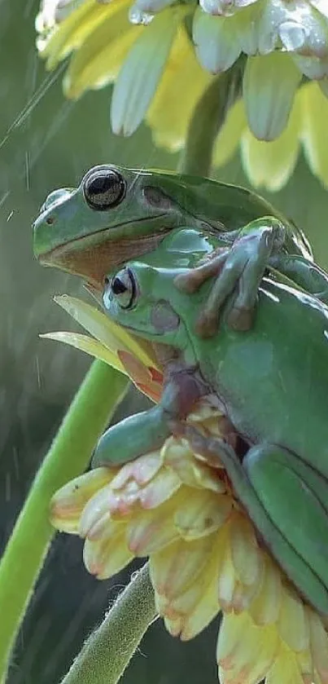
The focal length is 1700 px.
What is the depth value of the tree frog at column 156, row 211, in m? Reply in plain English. 0.26m from the camera.
